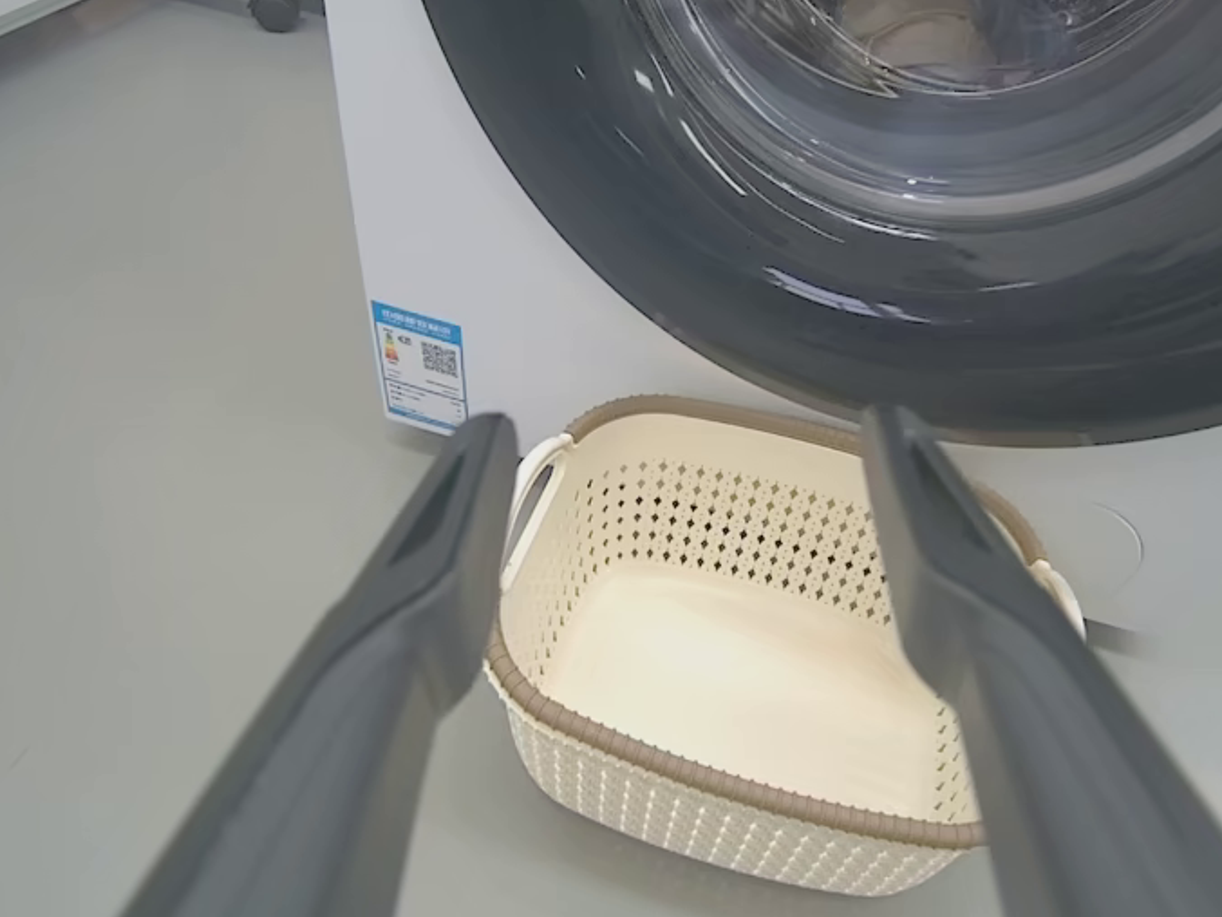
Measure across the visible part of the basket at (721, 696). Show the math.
Physical size ≈ 25.3 cm
Edges: (616, 402), (787, 881)
Size in the image = √((787 − 616)² + (881 − 402)²) = 509 px
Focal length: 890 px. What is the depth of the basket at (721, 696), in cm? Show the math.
Depth = focal length × physical size / size in the image = 890 × 25.3 / 509 = 44.2 cm
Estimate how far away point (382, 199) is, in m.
0.52
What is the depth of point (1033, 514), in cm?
51.7
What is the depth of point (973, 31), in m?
0.40
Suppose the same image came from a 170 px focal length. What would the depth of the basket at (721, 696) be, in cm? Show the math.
Depth = focal length × physical size / size in the image = 170 × 25.3 / 509 = 8.4 cm
